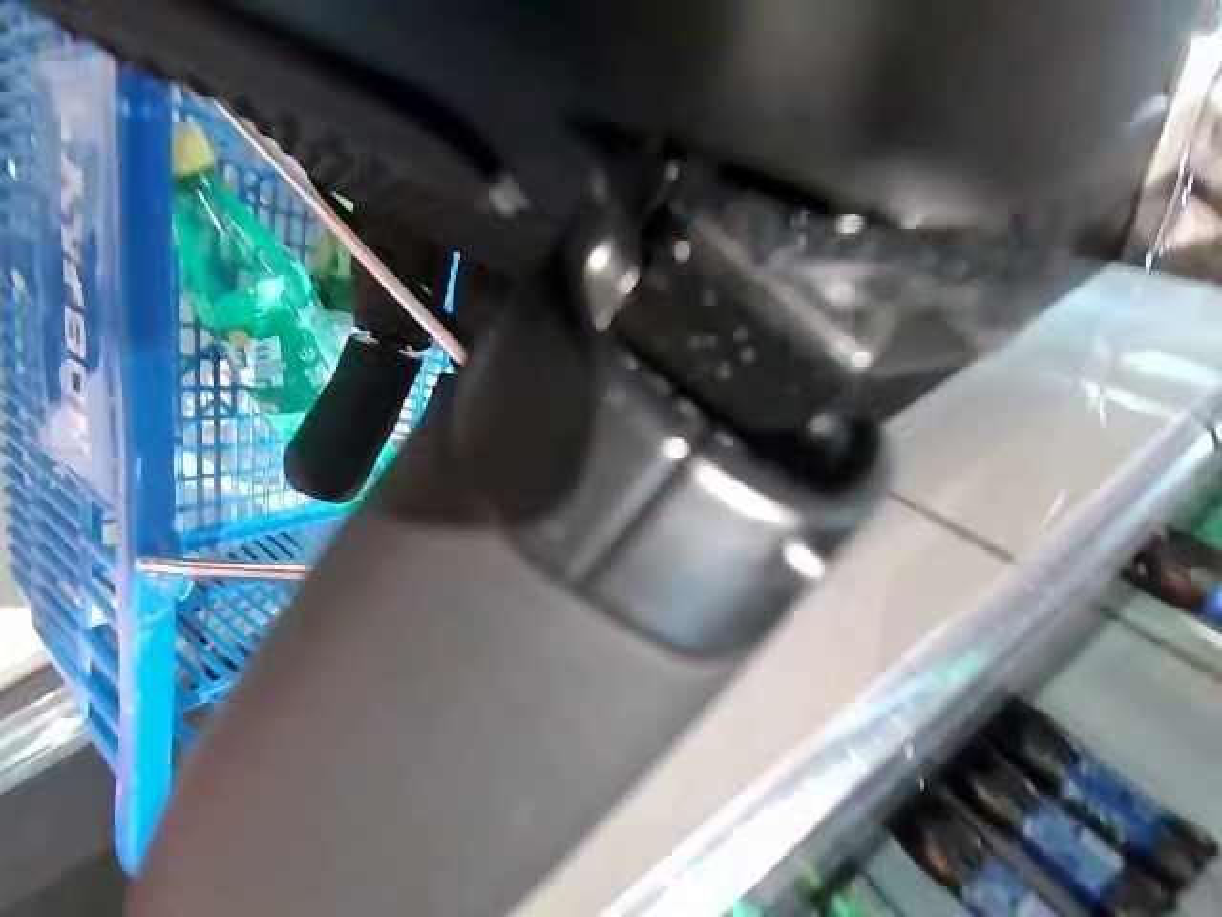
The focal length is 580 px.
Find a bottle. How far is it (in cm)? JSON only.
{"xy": [1165, 841], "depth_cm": 48.4}
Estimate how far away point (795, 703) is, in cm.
42.5
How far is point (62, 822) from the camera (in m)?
0.532
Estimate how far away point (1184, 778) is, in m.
0.549
